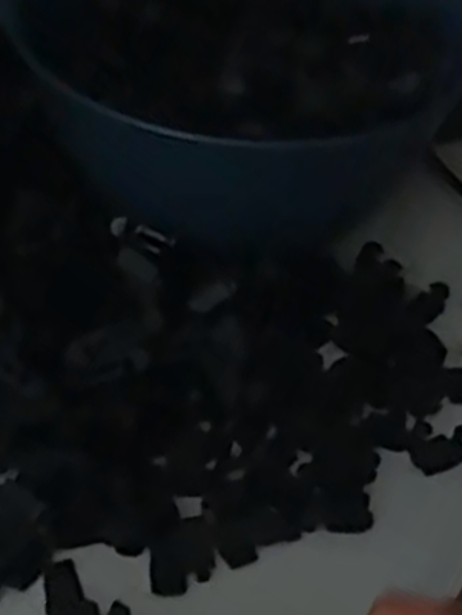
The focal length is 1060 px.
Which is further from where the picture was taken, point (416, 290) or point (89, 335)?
point (416, 290)

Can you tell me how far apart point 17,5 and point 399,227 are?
0.214 m

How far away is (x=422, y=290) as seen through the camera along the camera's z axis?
50.9 centimetres

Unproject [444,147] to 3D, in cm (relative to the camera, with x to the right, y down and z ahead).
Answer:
(12.0, -9.0, 60.6)

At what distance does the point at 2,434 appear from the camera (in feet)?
1.341

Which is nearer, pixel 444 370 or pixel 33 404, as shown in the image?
pixel 33 404

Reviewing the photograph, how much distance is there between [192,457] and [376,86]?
207mm

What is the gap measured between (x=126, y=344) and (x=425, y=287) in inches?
6.34

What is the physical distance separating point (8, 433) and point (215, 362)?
0.088 m

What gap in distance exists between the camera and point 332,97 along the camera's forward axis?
525 mm

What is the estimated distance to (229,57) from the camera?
1.795ft

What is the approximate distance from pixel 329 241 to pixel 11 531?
0.215 m

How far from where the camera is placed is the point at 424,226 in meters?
0.547

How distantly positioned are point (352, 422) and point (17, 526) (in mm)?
145

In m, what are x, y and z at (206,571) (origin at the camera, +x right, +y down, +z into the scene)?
(-0.009, 0.098, 0.391)

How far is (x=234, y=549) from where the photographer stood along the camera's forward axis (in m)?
0.399

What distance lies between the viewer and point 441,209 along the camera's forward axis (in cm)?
56.1

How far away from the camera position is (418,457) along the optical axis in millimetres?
440

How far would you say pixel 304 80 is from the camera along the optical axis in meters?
0.543

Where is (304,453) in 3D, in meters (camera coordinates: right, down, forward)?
(0.030, 0.059, 0.431)
